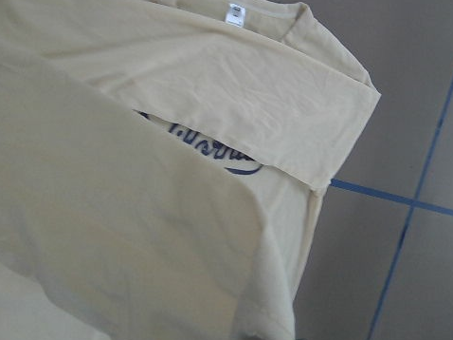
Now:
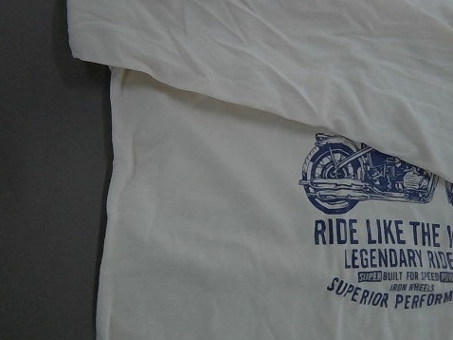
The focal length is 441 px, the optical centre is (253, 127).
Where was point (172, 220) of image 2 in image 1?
out of view
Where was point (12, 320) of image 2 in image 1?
out of view
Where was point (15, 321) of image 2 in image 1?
out of view
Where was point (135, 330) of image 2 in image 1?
out of view
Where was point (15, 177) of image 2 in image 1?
out of view
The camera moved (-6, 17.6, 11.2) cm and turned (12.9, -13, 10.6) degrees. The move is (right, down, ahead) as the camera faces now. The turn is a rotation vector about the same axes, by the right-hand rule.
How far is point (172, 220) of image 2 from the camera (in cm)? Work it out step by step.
In image 1: out of view, so can't triangulate
Estimated depth ≈ 26.9 cm
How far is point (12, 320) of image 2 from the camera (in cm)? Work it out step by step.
In image 1: out of view, so can't triangulate
Estimated depth ≈ 23.8 cm
